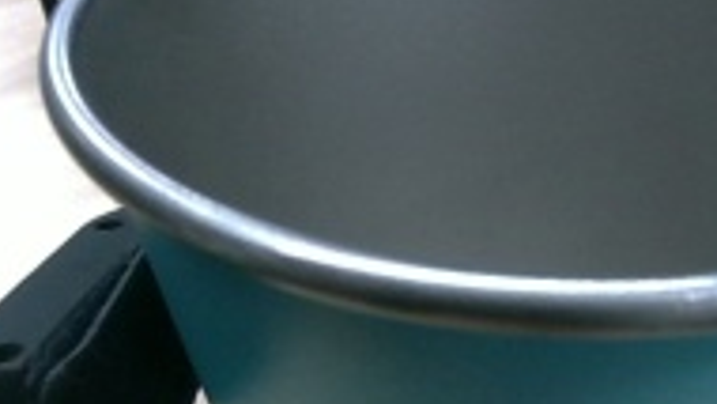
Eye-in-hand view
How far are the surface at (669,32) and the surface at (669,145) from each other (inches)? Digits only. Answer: 0.6
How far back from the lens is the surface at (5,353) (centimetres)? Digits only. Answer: 7.2
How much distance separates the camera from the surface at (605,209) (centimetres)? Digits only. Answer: 11.8
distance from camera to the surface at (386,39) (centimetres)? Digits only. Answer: 10.9
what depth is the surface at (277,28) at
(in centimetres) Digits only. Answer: 9.8
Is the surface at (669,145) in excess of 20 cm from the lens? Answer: No.
